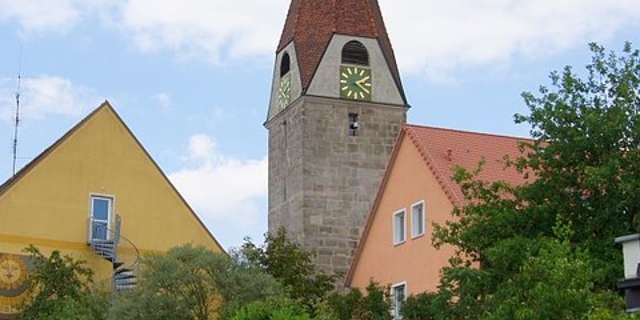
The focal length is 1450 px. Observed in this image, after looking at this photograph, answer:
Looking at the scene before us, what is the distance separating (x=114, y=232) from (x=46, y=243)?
1.93 meters

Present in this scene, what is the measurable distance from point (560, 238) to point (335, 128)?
27132mm

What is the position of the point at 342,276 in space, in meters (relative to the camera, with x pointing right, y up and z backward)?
(0.66, -3.49, -43.30)

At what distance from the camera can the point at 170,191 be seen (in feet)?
140

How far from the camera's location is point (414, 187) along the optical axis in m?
40.7

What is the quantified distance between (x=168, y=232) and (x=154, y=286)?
782 centimetres

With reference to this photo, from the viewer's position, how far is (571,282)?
859 inches

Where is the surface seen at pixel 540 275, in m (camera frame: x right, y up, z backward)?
(3.59, -1.88, -23.56)

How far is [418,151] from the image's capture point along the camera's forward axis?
40.7 metres

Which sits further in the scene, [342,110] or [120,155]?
[342,110]

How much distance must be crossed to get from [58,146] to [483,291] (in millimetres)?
17841

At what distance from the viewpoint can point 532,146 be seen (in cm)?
2976

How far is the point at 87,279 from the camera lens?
3859 centimetres

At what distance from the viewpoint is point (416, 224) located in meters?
40.4

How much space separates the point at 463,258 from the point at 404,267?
6.95 metres

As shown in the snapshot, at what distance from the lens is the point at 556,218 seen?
26.7 meters

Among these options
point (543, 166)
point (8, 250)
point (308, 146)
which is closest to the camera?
point (543, 166)

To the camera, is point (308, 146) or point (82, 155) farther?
point (308, 146)

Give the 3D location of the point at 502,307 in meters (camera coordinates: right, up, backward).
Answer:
(3.00, -2.43, -23.83)

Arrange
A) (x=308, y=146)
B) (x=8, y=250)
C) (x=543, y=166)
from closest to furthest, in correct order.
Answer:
(x=543, y=166), (x=8, y=250), (x=308, y=146)

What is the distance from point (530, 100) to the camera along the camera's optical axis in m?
29.6

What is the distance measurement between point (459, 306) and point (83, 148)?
57.5 ft
